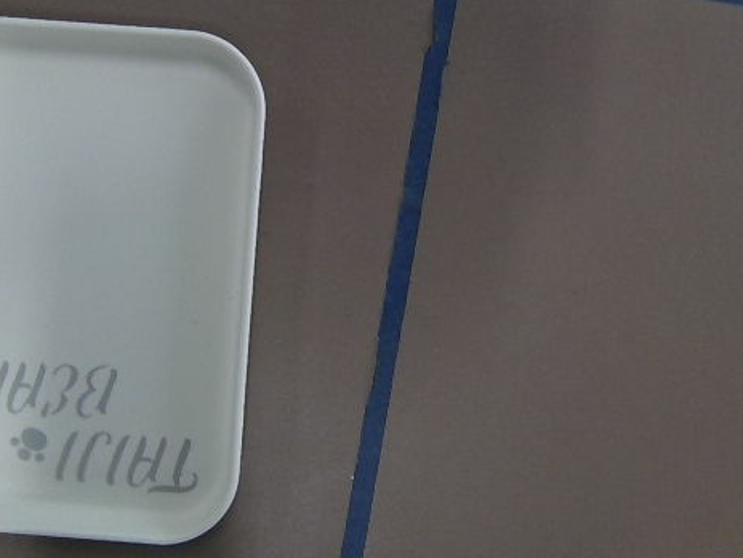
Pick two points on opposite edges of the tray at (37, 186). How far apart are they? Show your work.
Physical size ≈ 22.7 cm
Opposite edges: (7, 531), (43, 20)
Apparent size = sqrt((43 - 7)^2 + (531 - 20)^2) = 512 px
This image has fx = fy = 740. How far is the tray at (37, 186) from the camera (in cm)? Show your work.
Distance = focal length * physical size / apparent size = 740 * 22.7 / 512 = 32.8 cm
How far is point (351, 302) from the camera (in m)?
0.333
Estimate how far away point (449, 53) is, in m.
0.330
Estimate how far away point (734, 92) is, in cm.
33.2
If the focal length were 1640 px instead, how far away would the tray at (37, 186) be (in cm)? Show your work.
Distance = focal length * physical size / apparent size = 1640 * 22.7 / 512 = 72.7 cm
